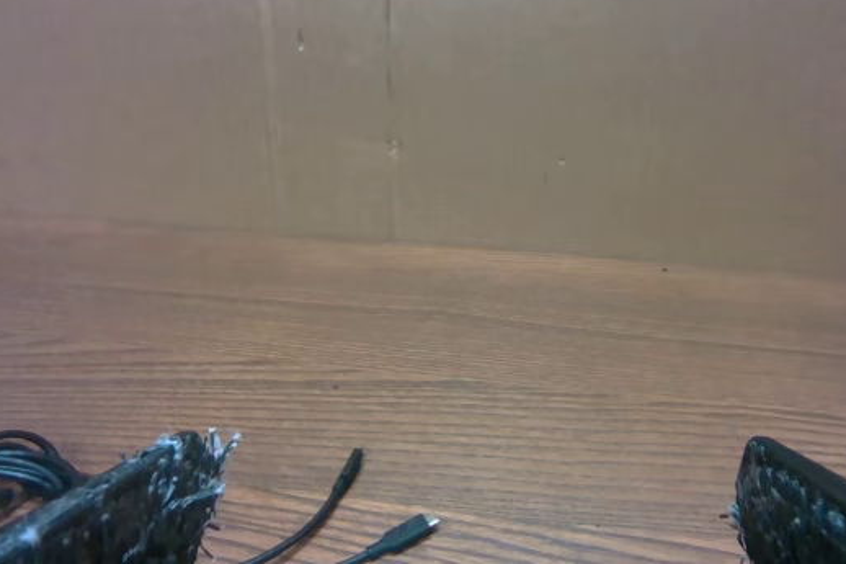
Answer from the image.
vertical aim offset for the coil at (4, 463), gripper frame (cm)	down 14.9
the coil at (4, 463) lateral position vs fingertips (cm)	left 26.7
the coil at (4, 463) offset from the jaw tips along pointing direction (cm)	14.7
